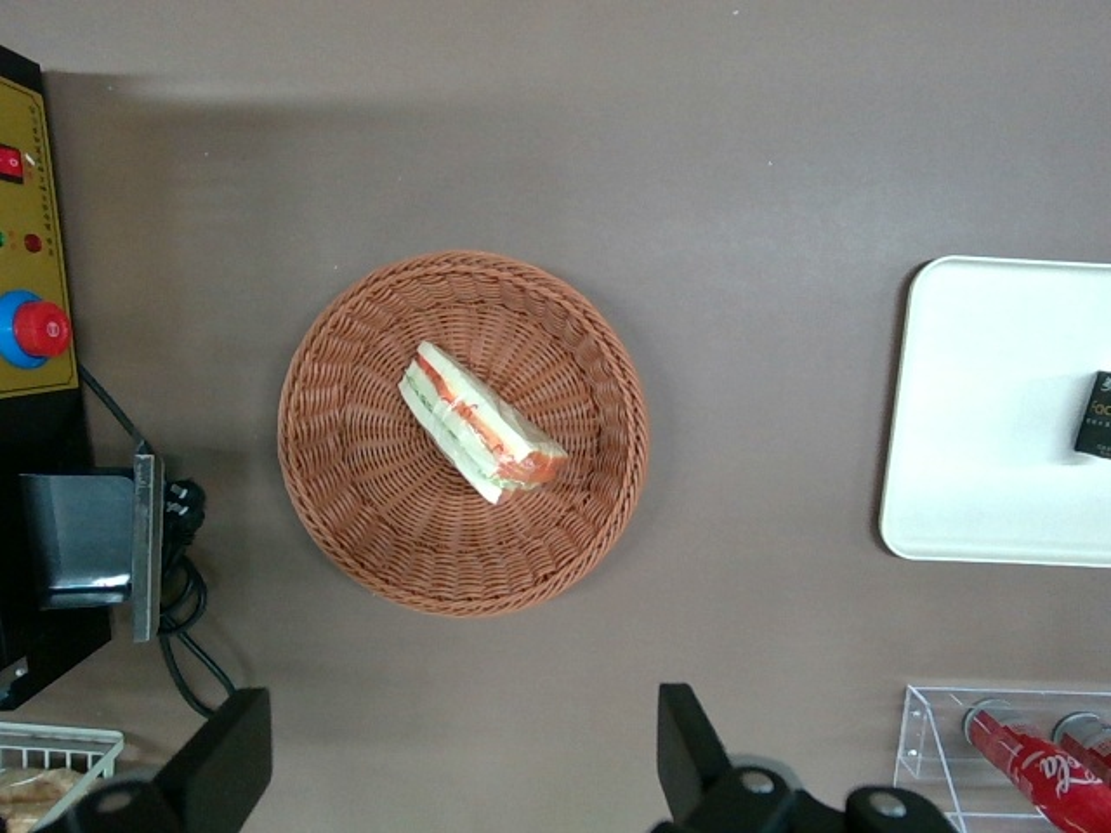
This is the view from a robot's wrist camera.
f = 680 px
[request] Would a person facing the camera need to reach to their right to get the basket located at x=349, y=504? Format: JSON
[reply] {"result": "yes"}
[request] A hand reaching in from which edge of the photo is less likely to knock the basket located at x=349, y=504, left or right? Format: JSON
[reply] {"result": "right"}
